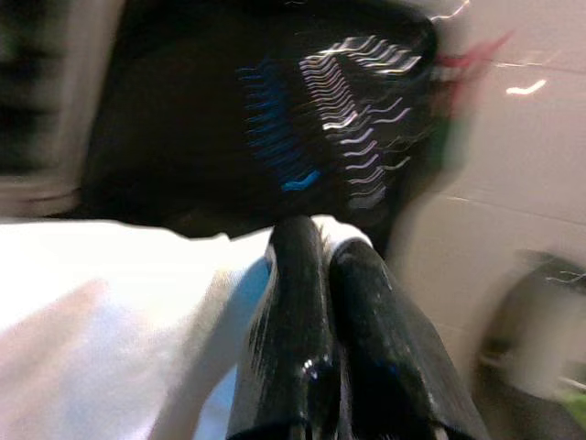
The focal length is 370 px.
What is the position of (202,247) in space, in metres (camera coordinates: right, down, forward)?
(-0.027, 0.010, 0.110)

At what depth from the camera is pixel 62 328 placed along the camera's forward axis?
8.5 cm

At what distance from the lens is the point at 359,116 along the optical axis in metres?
0.428

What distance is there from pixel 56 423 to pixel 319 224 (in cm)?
7.4

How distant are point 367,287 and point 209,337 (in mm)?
44

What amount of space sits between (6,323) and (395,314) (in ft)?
0.267

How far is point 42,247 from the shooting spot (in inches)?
3.47

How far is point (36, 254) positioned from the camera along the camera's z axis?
0.087m

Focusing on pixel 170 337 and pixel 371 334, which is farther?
pixel 170 337

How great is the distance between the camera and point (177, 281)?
9.6 centimetres

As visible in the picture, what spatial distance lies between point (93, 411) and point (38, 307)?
2.7 cm

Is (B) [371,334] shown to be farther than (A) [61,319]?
No

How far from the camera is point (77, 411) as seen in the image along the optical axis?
8.3cm

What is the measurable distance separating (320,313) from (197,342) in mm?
41

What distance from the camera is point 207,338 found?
90 millimetres

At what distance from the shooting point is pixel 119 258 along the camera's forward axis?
3.79 inches

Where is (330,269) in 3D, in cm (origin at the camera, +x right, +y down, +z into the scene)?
(0.8, 1.2, 7.9)

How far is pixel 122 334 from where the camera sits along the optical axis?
0.086 metres

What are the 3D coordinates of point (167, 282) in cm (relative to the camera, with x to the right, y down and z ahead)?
(-3.2, 1.8, 9.5)

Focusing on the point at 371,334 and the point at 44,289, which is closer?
the point at 371,334
